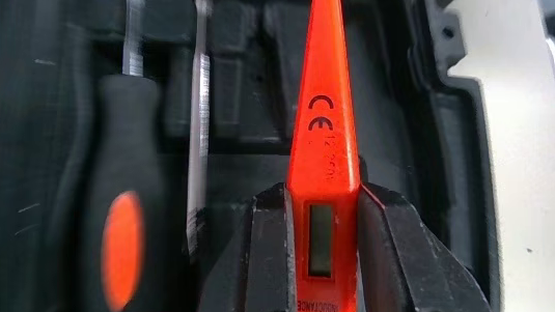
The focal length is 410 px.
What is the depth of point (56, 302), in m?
0.109
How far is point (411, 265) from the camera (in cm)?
6.6
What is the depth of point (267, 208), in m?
0.085
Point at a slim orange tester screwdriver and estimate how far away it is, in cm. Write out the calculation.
Position in the image: (323, 163)
Edge pixels: (286, 194), (357, 196)
Apparent size = √((357 - 286)² + (196 - 194)²) = 71 px
Physical size ≈ 1.6 cm
Distance = focal length × physical size / apparent size = 410 × 1.6 / 71 = 9.2 cm
